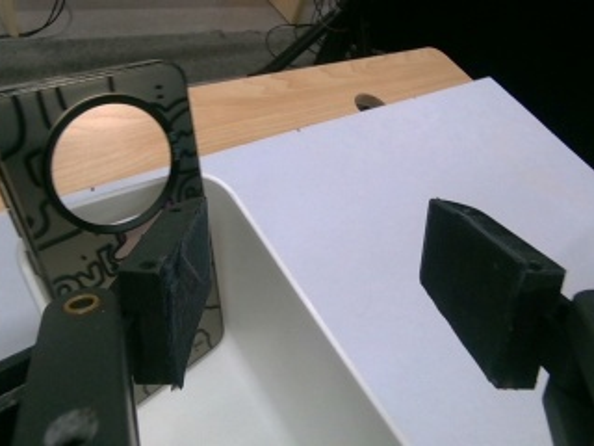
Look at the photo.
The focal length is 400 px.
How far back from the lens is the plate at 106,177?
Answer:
Approximately 12.3 inches
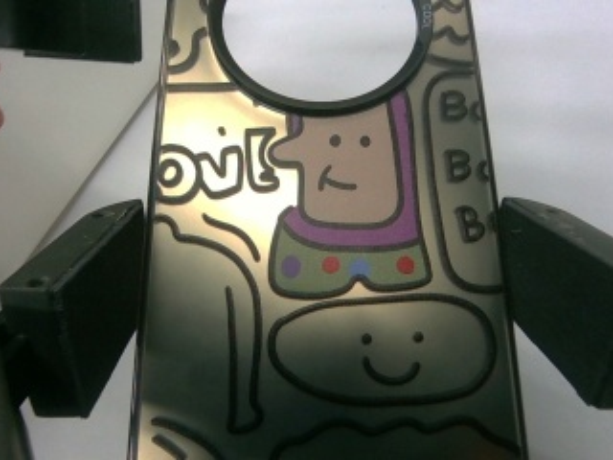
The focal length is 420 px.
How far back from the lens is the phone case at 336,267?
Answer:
Approximately 3.1 inches
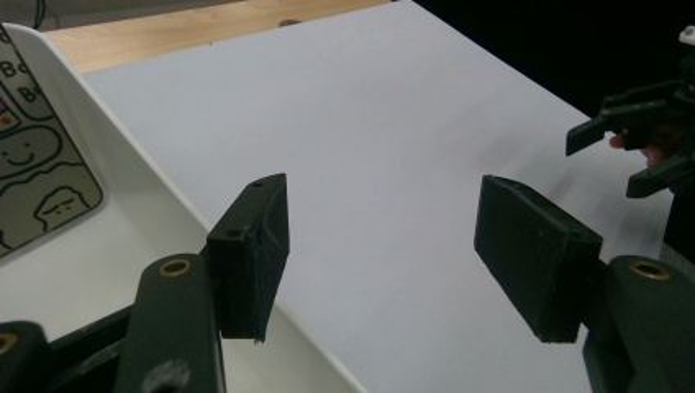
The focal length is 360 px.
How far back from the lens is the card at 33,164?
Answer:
Approximately 7.8 inches
